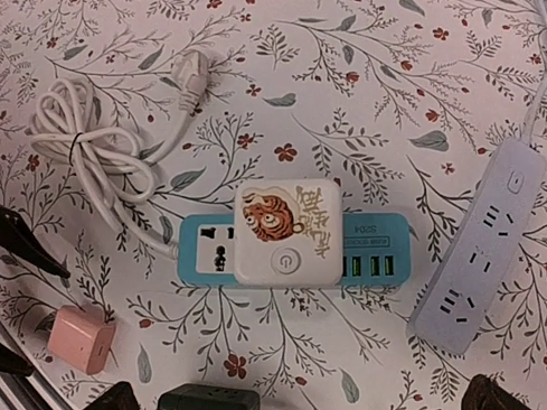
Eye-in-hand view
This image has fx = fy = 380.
### Split the photo with one vertical cut so the blue power strip and the pink plug land in different parts: is the pink plug in the left or right part?
left

### If the image were flipped vertically, which would be further left, the blue power strip or the pink plug?
the pink plug

### Sliding a ruler held flat across the picture from its top edge downward, which of the blue power strip or the pink plug does the ruler reach first?
the blue power strip

